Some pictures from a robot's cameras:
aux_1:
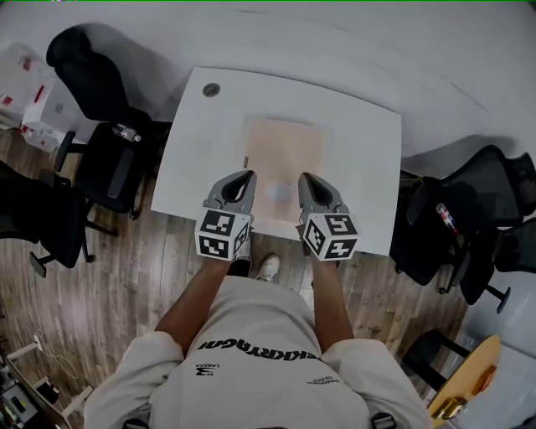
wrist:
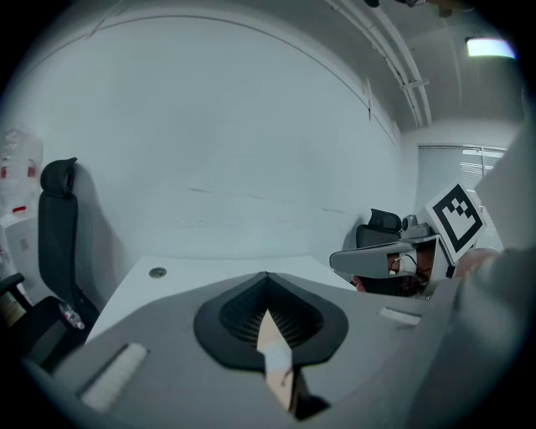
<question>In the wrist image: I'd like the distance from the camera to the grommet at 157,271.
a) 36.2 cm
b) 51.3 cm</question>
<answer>a</answer>
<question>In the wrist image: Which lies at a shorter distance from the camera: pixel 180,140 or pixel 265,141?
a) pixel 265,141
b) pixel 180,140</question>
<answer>b</answer>
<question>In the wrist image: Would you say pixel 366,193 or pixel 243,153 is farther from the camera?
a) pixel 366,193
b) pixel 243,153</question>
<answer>a</answer>
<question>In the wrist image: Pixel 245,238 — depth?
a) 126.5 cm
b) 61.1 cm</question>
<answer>b</answer>
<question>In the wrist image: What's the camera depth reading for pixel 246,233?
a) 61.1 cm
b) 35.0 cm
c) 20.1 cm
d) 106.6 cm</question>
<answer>a</answer>
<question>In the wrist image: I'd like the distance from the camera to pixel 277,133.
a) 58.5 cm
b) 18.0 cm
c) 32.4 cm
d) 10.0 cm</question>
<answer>a</answer>
